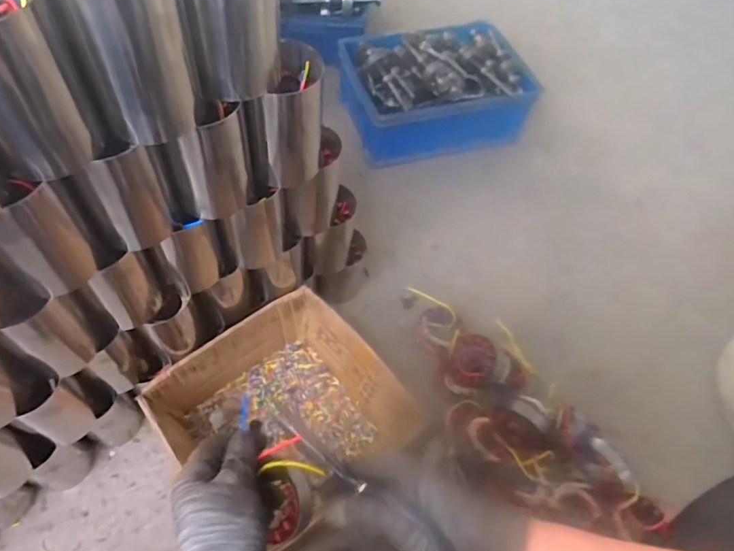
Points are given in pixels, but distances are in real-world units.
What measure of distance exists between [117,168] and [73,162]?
0.043 m

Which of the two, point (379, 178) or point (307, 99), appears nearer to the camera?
point (307, 99)

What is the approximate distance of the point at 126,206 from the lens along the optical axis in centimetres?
48.1

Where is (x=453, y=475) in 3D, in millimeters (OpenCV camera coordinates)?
(127, 298, 749)

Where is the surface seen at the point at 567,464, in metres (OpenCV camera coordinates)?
(0.293, 0.278, 0.752)

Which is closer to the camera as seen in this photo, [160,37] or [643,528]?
[160,37]

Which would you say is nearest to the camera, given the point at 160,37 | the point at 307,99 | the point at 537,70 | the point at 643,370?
the point at 160,37

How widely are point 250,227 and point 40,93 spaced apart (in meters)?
0.292

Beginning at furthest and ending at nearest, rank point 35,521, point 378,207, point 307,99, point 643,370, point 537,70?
1. point 537,70
2. point 378,207
3. point 643,370
4. point 35,521
5. point 307,99

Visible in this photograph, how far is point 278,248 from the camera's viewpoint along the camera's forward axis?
684mm

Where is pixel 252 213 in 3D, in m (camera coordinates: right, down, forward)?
(-0.142, -0.076, 0.599)

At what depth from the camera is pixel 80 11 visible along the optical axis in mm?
334

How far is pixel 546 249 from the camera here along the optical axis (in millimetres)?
1045

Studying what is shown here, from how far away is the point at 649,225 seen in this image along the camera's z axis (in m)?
1.264

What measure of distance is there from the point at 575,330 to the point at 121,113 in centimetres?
86.8

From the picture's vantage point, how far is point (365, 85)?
108.0cm

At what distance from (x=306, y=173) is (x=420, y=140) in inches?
23.81

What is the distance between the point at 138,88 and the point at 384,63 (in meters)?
0.760

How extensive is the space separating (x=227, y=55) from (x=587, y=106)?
3.939 ft

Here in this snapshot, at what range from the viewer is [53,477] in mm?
691

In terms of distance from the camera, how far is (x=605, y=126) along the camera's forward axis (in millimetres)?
1345

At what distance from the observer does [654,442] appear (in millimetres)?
855

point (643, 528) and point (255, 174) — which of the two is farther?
point (643, 528)
